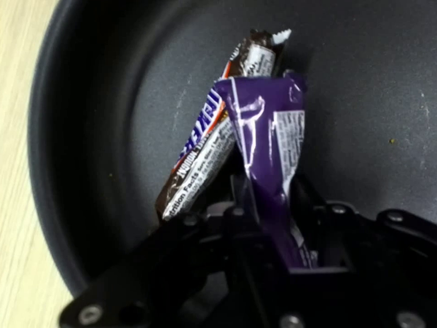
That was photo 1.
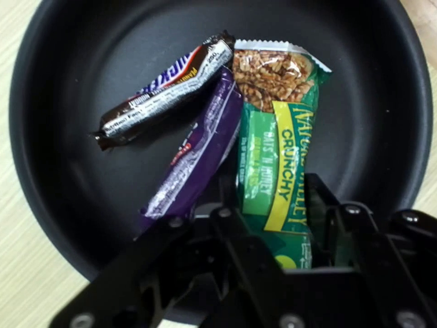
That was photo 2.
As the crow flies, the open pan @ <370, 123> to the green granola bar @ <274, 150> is 0.147 m.
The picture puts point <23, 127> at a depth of 0.224 m.
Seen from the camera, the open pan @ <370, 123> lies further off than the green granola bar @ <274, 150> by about 0.110 m.
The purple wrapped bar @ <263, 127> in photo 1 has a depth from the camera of 0.143 m.
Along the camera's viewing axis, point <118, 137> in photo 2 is 0.251 m out.
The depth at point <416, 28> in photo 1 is 0.191 m.
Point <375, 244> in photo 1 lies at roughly 0.099 m from the camera.
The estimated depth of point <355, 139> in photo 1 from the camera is 0.197 m.
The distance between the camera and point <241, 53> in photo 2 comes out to 0.175 m.
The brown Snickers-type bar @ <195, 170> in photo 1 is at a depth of 0.184 m.
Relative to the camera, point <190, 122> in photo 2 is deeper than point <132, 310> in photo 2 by 0.192 m.
